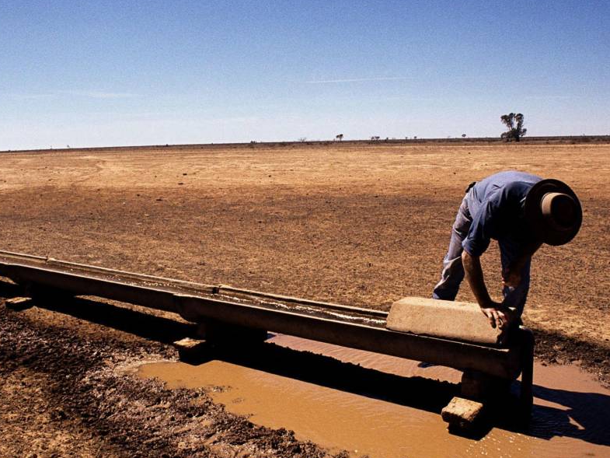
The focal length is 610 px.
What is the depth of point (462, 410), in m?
3.928
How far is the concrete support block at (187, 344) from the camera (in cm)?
538.3
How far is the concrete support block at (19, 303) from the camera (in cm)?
699.2
